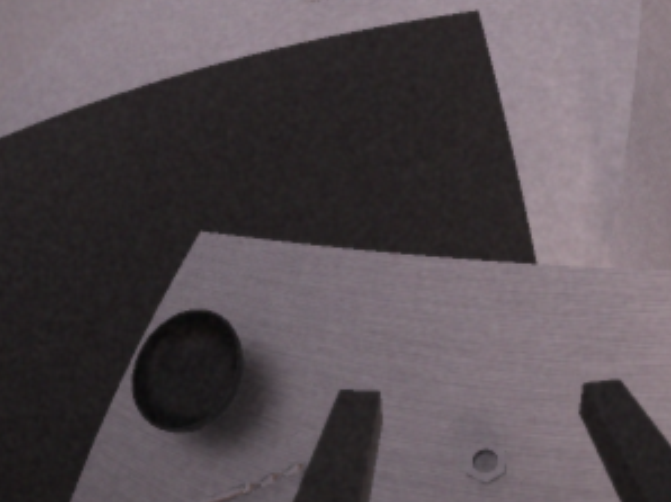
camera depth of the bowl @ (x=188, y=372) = 41.0 cm
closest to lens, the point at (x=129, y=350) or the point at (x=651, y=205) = the point at (x=129, y=350)
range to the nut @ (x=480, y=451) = 28.7 cm
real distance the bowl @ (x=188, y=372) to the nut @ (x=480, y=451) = 25.6 cm
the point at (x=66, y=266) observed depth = 57.5 cm
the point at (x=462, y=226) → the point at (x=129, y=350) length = 35.0 cm
